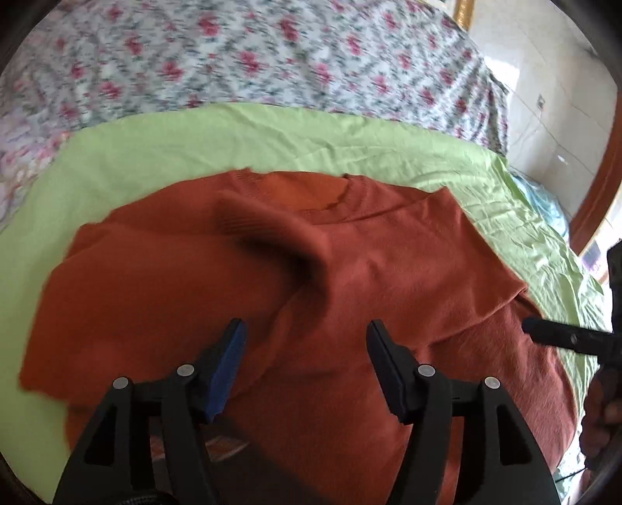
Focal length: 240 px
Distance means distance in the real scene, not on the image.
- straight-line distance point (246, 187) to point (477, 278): 281 millimetres.
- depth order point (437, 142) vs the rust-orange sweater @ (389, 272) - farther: Point (437, 142).
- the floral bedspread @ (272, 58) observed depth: 318 millimetres.
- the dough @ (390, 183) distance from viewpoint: No dough in view.
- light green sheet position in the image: (233, 136)
